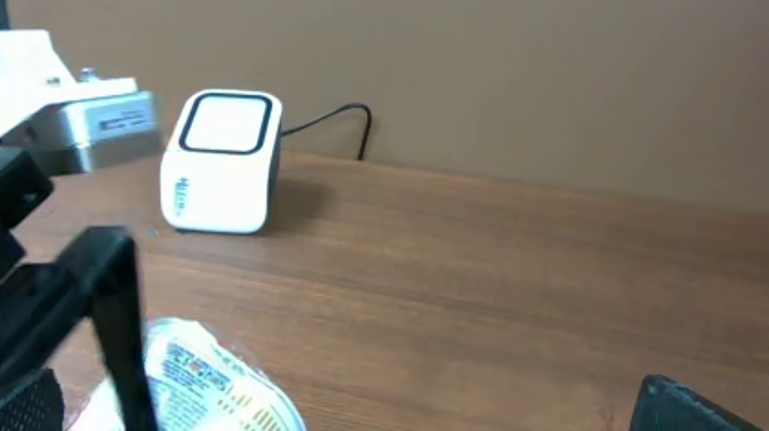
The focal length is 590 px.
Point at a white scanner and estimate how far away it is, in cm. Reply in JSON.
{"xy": [220, 161], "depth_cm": 48.5}
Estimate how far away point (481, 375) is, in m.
0.362
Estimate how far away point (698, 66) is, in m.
0.537
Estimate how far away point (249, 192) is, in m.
0.483
